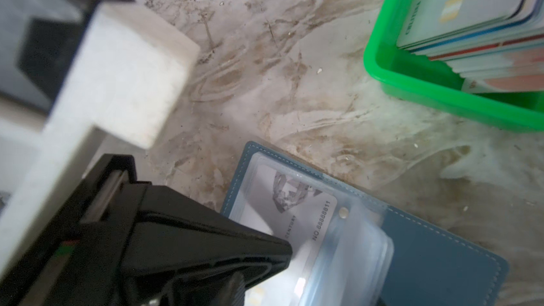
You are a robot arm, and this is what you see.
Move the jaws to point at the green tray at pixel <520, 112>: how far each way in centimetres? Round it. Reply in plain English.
For a straight-on approach to the green tray at pixel <520, 112>, shift the end effector 8 centimeters to the right and 7 centimeters up.

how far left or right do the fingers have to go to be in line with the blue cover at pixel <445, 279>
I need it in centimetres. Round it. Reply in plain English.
Relative to the jaws, the side-to-side position of the blue cover at pixel <445, 279> is 8 centimeters to the right.

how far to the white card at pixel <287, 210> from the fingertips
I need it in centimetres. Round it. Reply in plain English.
Distance from the claw tips to the white card at pixel <287, 210> is estimated at 6 centimeters.

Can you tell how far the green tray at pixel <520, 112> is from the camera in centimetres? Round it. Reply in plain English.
From the look of it, the green tray at pixel <520, 112> is 8 centimeters from the camera.

